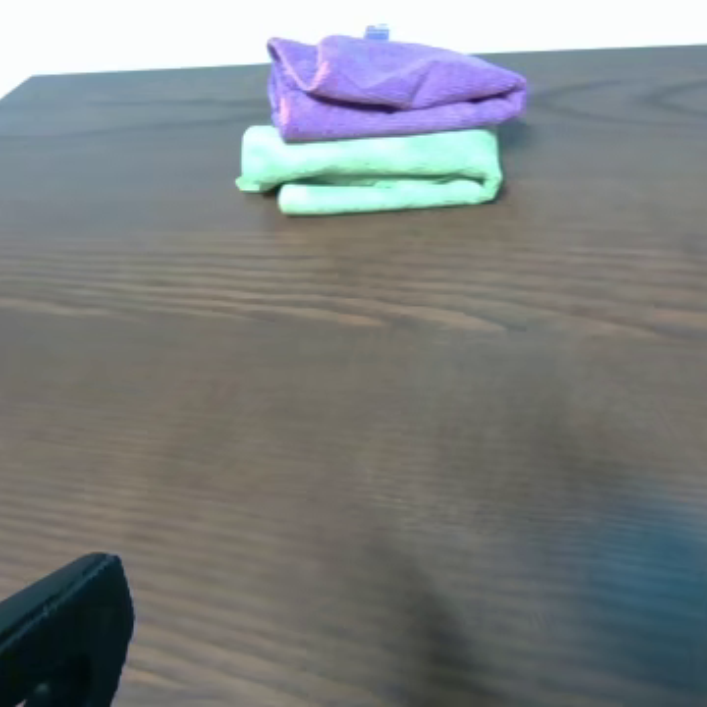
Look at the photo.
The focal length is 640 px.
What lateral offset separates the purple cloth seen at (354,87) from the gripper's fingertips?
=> 3.2 cm left
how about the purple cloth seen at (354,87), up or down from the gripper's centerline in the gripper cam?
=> up
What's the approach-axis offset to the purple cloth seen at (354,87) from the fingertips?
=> about 32.6 cm
